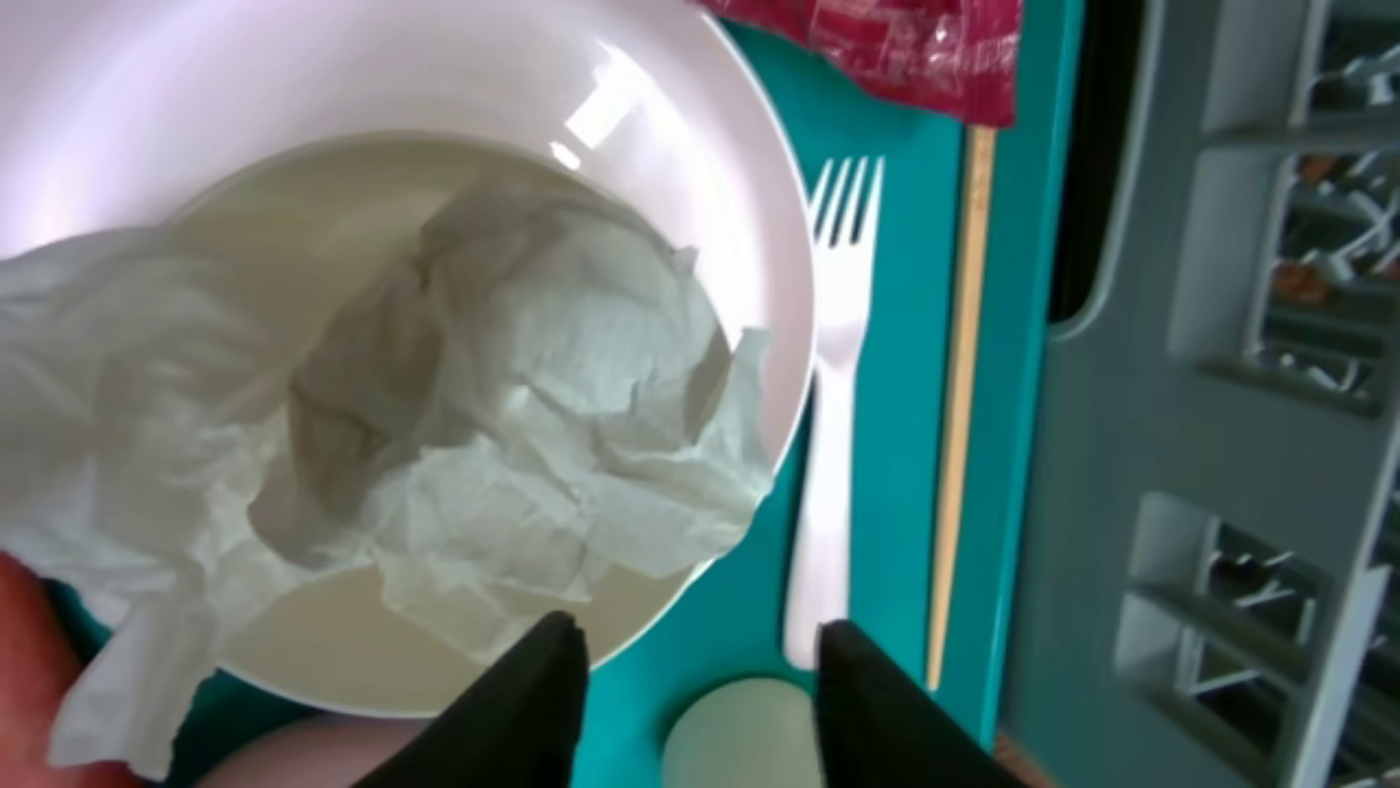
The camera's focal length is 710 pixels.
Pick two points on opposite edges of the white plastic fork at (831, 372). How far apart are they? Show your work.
Actual size ≈ 15.8 cm
Endpoints: (807, 669), (849, 161)
Size in the image = √((849 − 807)² + (669 − 161)²) = 510 px
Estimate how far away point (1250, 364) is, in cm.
16.0
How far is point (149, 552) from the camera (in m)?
0.099
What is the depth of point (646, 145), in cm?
16.5
